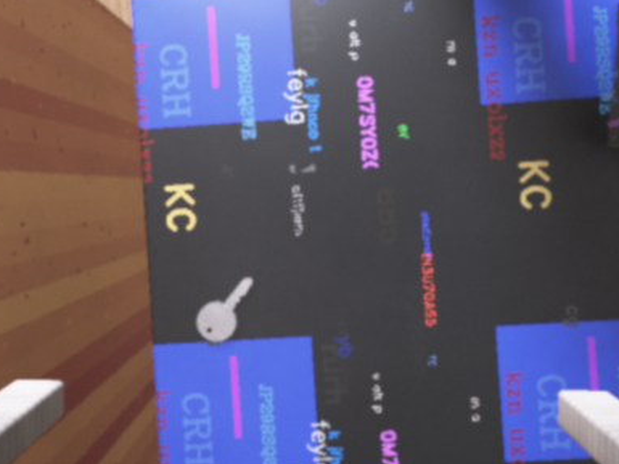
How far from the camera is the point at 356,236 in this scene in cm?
39.0

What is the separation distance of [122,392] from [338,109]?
62.8 centimetres

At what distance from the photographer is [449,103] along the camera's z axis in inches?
15.02

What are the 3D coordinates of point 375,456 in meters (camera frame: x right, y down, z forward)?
(0.043, 0.147, 0.400)

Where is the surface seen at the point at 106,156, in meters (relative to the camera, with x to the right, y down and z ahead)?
(-0.288, -0.108, 0.821)

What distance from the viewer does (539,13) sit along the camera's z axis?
0.376 metres

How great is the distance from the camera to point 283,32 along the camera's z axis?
14.99 inches

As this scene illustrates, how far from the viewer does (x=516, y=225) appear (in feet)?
1.268

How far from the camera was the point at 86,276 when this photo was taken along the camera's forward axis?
2.414ft

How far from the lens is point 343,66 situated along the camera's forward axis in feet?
1.251

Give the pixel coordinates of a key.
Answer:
[222, 315]

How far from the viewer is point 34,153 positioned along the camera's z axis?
0.613m
